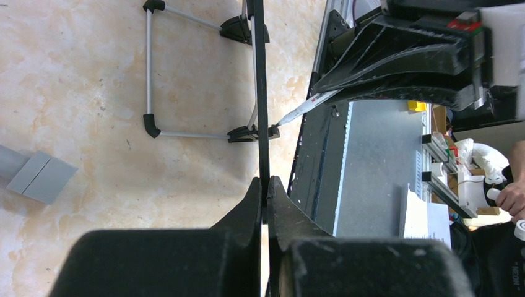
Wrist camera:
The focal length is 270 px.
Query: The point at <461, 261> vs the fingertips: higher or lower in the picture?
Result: Lower
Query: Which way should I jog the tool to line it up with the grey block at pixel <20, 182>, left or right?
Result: Left
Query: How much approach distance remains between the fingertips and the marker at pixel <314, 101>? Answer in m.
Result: 0.122m
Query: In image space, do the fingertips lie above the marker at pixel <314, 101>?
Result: No
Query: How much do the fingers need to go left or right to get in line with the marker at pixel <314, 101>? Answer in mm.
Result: Right 46mm
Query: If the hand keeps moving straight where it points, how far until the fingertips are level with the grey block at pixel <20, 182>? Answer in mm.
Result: 21mm
